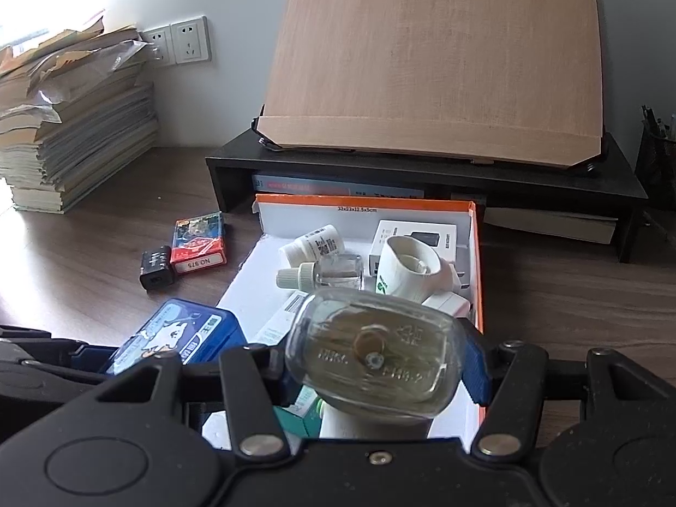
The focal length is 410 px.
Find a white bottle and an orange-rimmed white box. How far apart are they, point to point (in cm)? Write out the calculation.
White bottle: pixel (322, 242), depth ≈ 37.3 cm
Orange-rimmed white box: pixel (252, 296), depth ≈ 35.6 cm
Gap in the image plane ≈ 8.0 cm
Depth gap = 37.3 - 35.6 = 1.7 cm
Total distance = √(gap in the image plane² + depth gap²) = √(8.0² + 1.7²) = 8.2 cm
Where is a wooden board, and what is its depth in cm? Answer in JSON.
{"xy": [464, 52], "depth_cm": 40.8}
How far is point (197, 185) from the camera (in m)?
0.576
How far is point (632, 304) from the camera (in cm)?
31.7
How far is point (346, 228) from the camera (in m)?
0.418
